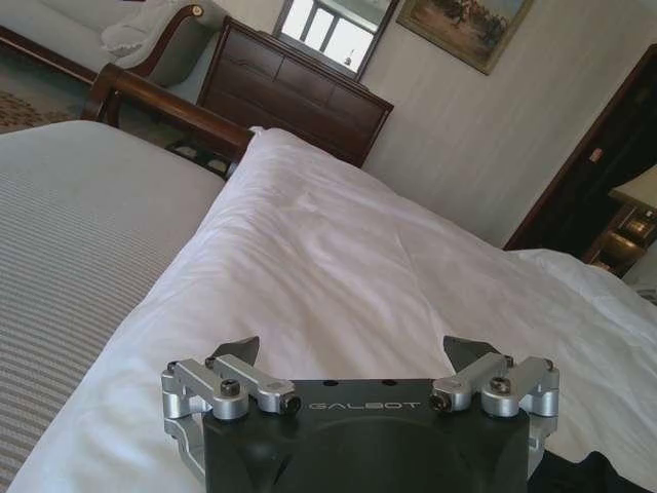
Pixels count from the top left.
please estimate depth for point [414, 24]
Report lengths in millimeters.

Around 2862 mm.

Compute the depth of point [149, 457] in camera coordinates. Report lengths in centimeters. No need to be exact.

Around 22 cm.

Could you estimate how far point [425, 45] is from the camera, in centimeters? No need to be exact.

Around 293 cm.

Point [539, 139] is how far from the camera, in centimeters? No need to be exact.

Around 323 cm.

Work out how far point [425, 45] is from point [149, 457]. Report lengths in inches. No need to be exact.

Around 128 in.

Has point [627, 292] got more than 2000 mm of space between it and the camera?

No.

